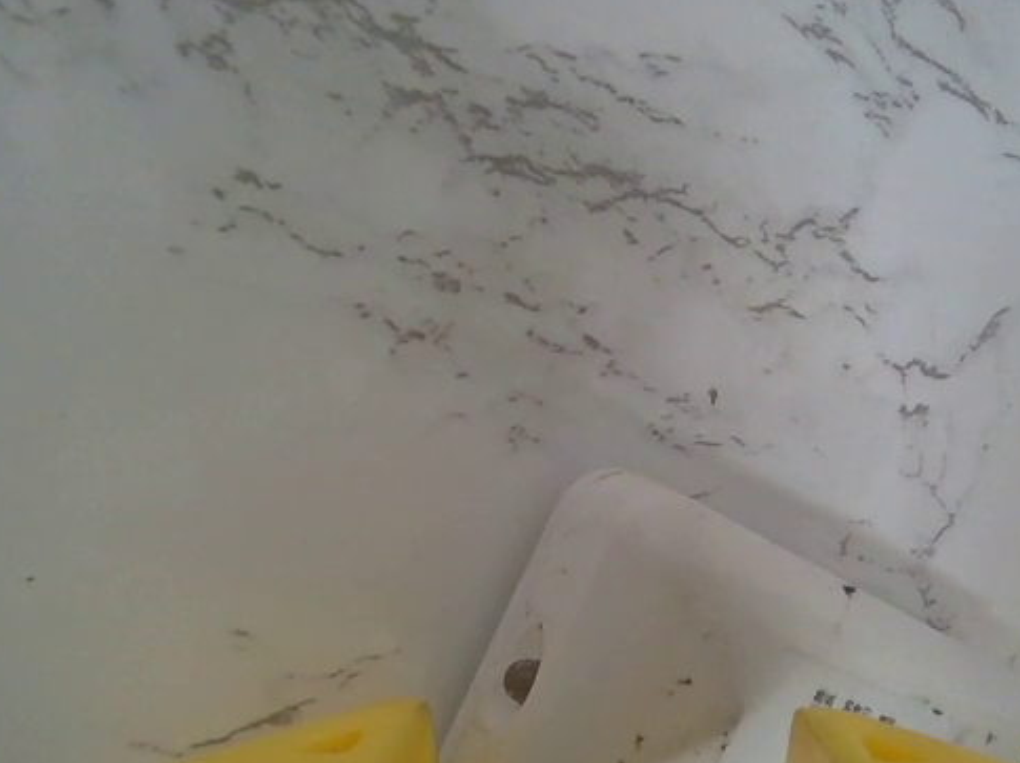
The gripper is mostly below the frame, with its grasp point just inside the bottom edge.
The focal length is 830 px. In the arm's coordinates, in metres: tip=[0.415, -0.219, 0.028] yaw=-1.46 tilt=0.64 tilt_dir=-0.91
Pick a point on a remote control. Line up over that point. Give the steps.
Remote control: at (631, 663)
Going straight down, the gripper lands at: (615, 746)
Error right in the picture ~ 0.001 m
Error up in the picture ~ 0.011 m
Picture right, in the arm's axes = (cos(yaw), sin(yaw)) = (cos(-1.46), sin(-1.46)) = (0.111, -0.994)
Picture up, in the arm's axes = (-sin(yaw), cos(yaw)) = (0.994, 0.111)
Move = error right * picture right + error up * picture up = 0.001 * (0.111, -0.994) + 0.011 * (0.994, 0.111) = (0.011, 0.000) m
Target = tip + move = (0.415, -0.219) + (0.011, 0.000) = (0.426, -0.219) m
Length of the move = sqrt(0.011**2 + 0.000**2) = 0.011 m
Lined up before the move (within 0.02 m)? 0.011 < 0.02, so yes
